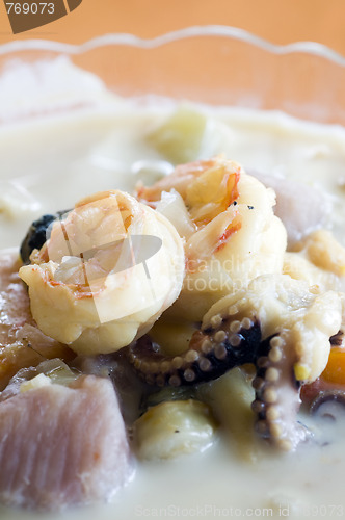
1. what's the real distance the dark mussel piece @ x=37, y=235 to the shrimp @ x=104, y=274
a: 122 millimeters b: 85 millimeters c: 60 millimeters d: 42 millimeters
d
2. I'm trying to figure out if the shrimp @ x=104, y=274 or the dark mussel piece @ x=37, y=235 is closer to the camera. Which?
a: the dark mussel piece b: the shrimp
b
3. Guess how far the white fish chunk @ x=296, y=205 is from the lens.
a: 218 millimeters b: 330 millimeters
a
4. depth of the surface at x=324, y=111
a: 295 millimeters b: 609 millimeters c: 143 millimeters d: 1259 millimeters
a
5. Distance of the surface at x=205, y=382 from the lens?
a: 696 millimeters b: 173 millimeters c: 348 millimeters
b
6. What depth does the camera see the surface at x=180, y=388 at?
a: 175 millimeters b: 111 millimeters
a
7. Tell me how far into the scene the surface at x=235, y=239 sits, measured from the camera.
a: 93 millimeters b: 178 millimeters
b
